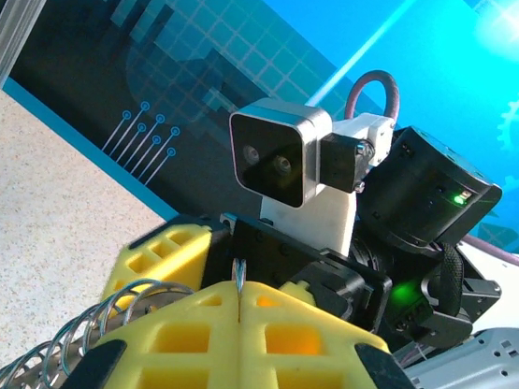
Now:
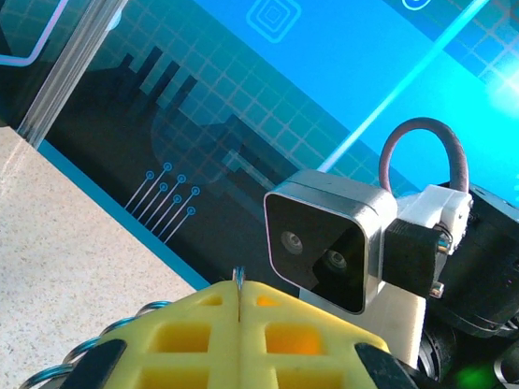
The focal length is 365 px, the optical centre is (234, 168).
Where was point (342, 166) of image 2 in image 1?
[327, 105]
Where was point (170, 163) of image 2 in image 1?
[148, 102]
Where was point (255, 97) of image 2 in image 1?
[237, 30]
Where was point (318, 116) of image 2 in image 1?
[304, 51]
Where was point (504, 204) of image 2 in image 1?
moved
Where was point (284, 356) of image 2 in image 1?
on the gripper
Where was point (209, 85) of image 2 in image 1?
[186, 16]
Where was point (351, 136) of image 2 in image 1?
[337, 72]
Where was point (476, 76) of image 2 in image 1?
[472, 7]
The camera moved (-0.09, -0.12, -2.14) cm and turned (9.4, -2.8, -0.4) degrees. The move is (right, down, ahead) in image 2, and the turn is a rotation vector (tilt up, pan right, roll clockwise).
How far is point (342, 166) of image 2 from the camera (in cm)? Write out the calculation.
Same point in image 1: (327, 105)
Lens distortion: small
With the camera's turn undone = (327, 105) rotated by (-9.4, 2.8, 0.4) degrees = (345, 166)
Shift in x = 345 − 342 = 3 px, too small to triangulate
Estimated depth ≈ 65.0 cm
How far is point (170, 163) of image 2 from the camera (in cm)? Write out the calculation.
Same point in image 1: (148, 102)
Lens distortion: small
With the camera's turn undone = (148, 102) rotated by (-9.4, 2.8, 0.4) degrees = (168, 162)
Shift in x = 168 − 170 = -2 px, too small to triangulate
Estimated depth ≈ 72.3 cm
